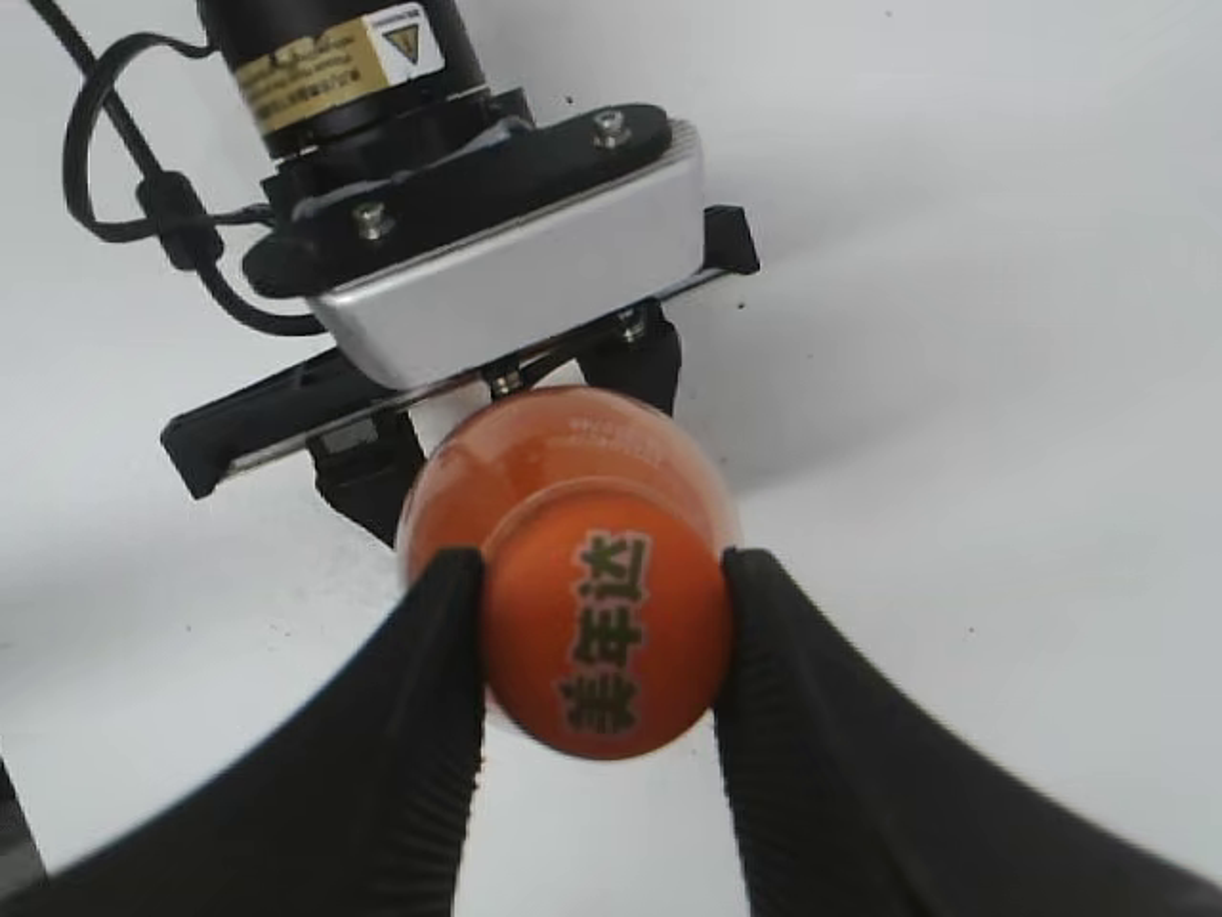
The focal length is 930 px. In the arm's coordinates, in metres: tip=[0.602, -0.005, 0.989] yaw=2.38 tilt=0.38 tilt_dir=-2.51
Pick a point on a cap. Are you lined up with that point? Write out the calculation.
Cap: pixel (608, 644)
Where the gripper would land: (606, 620)
Gap right in the picture ≈ -0.002 m
Gap up in the picture ≈ 0.004 m
Picture right, in the arm's axes = (cos(yaw), sin(yaw)) = (cos(2.38), sin(2.38)) = (-0.724, 0.690)
Picture up, in the arm's axes = (-sin(yaw), cos(yaw)) = (-0.690, -0.724)
Move = gap right × picture right + gap up × picture up = -0.002 × (-0.724, 0.690) + 0.004 × (-0.690, -0.724) = (-0.001, -0.004) m
New position = tip + move = (0.602, -0.005) + (-0.001, -0.004) = (0.601, -0.009) m
Distance to move = √((-0.001)² + (-0.004)²) = 0.004 m
Lined up (within 0.02 m)? 0.004 < 0.02, so yes
